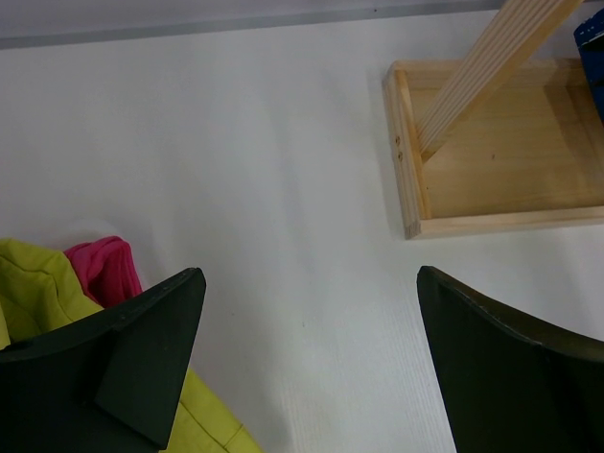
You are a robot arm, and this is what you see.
[INFO] point column 425, row 178 depth (from camera): 51.1 centimetres
[INFO] point column 92, row 140 distance to camera: 48.5 centimetres
[INFO] point column 93, row 407 to point column 5, row 181 straight line: 51.3 centimetres
[INFO] point column 5, row 181 depth value: 46.3 centimetres
